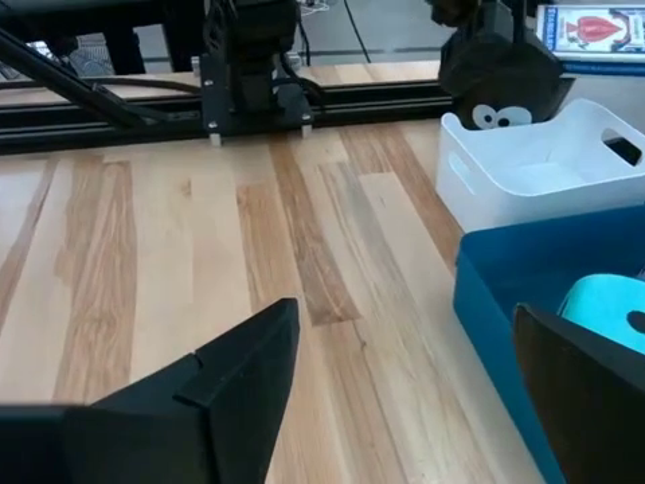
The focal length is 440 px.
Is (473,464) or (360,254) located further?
(360,254)

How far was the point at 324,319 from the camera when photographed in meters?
0.352

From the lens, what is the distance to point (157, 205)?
0.449 m

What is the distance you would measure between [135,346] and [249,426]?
0.290 m

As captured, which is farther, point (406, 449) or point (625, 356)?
point (406, 449)

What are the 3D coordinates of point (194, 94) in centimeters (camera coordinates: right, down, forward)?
(-15.9, -18.5, 56.9)

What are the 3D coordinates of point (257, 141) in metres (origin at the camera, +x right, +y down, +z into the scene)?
(-0.076, -0.119, 0.533)

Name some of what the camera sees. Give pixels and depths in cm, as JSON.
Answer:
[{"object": "white bin", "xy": [554, 162], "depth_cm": 49.4}]

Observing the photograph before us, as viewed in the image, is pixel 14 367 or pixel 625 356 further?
pixel 14 367

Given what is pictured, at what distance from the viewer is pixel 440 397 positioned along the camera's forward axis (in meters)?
0.303

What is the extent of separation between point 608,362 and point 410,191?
16.21 inches

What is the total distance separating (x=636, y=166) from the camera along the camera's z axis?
0.419m

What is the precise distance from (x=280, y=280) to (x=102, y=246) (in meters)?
0.162

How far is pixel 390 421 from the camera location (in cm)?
29.2

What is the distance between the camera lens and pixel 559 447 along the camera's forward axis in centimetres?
8.1

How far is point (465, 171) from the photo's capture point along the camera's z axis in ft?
1.289

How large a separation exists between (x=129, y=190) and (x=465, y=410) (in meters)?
0.378

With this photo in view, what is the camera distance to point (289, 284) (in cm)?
37.7
